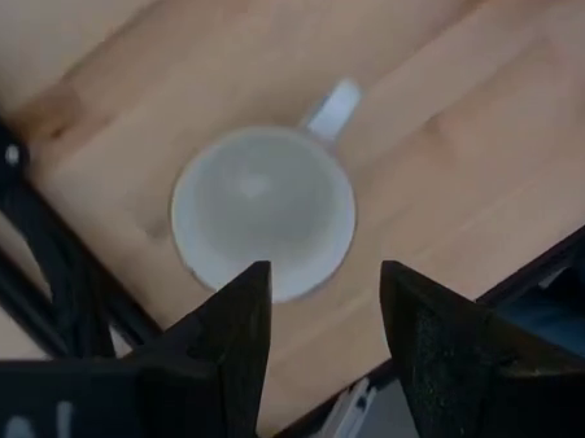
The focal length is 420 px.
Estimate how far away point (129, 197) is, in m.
0.322
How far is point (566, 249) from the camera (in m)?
0.353
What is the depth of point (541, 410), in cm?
4.9
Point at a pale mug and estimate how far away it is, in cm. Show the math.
Pixel: (263, 210)
Edge pixels: (179, 254), (347, 176)
Size in pixels = √((347 - 179)² + (254 - 176)²) = 185 px
True size ≈ 9.3 cm
Distance from the camera = focal length · true size / size in pixels = 420 · 9.3 / 185 = 21.1 cm
